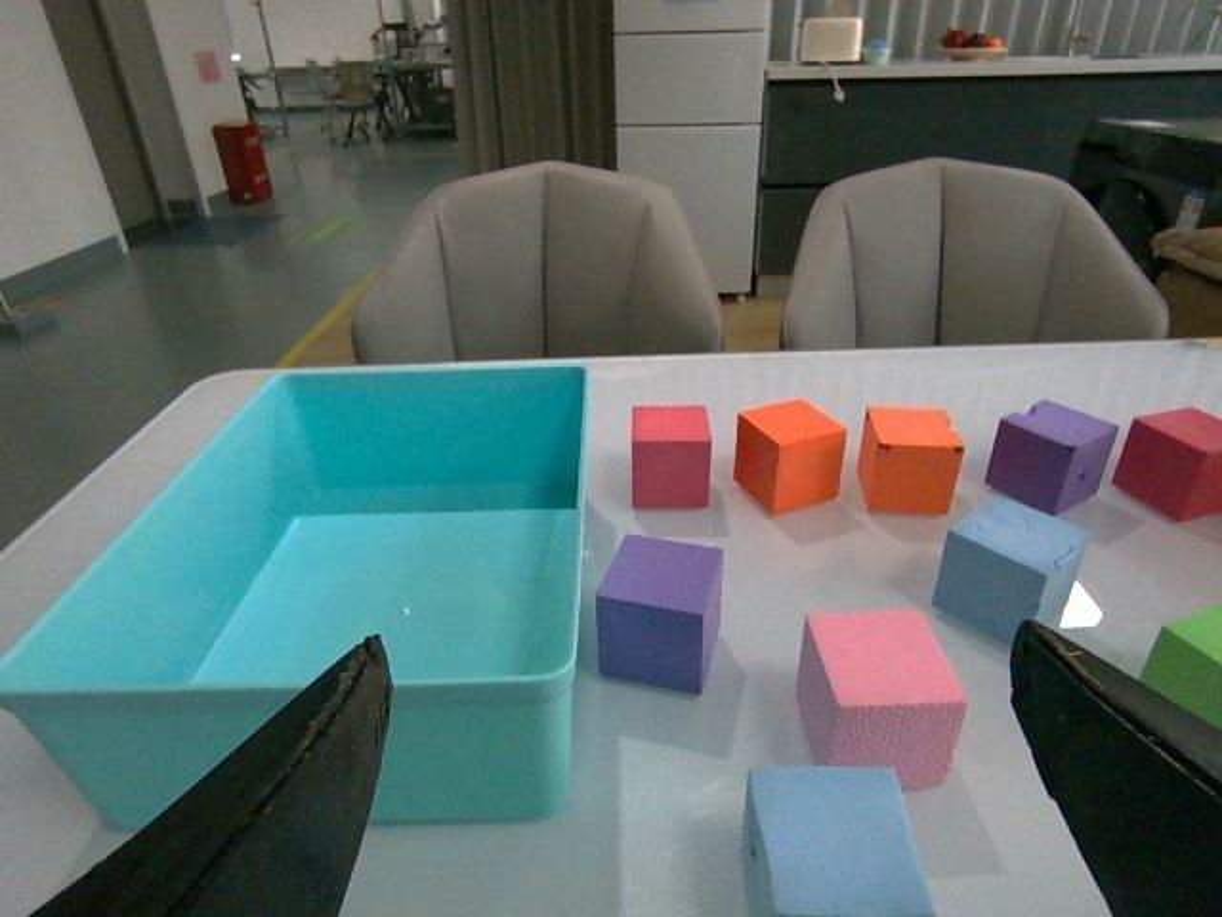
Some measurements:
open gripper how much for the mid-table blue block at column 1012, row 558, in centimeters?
7.3 cm, roughly.
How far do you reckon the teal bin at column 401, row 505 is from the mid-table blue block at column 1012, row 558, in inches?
Close to 16.8 in.
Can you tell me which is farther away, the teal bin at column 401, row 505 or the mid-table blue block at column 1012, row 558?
That's the teal bin.
